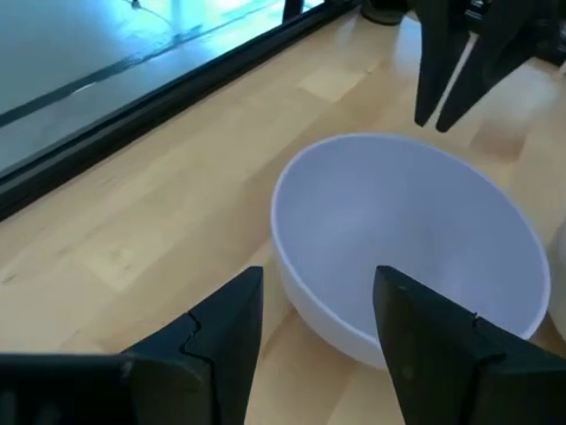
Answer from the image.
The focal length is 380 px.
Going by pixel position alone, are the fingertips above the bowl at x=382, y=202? No.
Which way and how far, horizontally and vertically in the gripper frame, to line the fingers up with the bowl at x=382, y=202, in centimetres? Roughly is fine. Move 6 centimetres right and 3 centimetres down.
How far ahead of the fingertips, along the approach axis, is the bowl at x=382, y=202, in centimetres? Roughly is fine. That'd be 17 centimetres.
